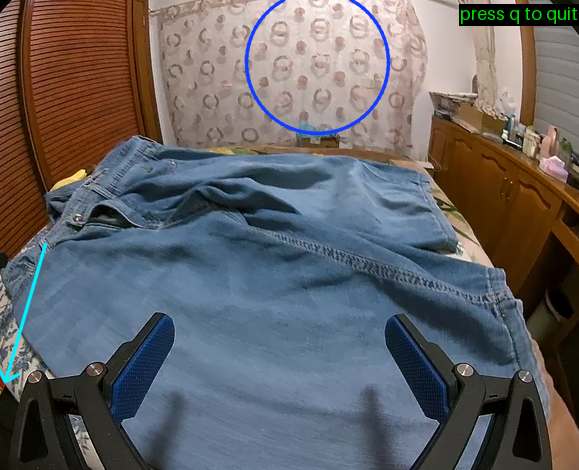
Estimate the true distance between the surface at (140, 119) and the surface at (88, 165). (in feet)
My estimate is 1.5 feet.

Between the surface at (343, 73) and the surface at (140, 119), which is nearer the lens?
It looks like the surface at (140, 119) is nearer.

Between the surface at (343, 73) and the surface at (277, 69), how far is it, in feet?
About 1.8 feet, straight-line.

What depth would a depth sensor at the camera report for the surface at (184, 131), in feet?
Somewhere near 6.8 feet.

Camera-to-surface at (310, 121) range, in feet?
Close to 6.5 feet.

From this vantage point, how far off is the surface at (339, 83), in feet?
It's roughly 5.8 feet from the lens.

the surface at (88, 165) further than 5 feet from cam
nope

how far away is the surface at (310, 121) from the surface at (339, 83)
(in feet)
roughly 1.4 feet

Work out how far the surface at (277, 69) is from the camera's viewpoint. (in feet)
About 5.7 feet from the camera.

